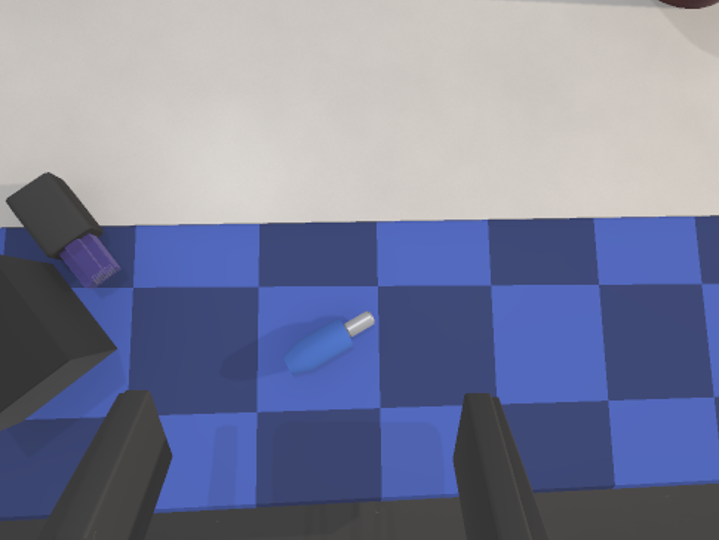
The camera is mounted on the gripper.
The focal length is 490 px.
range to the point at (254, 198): 181 mm
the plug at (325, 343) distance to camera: 171 mm
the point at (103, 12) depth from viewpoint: 178 mm
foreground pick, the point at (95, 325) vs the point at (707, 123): the point at (95, 325)
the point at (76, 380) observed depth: 170 mm
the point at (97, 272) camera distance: 160 mm
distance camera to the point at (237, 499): 175 mm
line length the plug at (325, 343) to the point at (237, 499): 63 mm
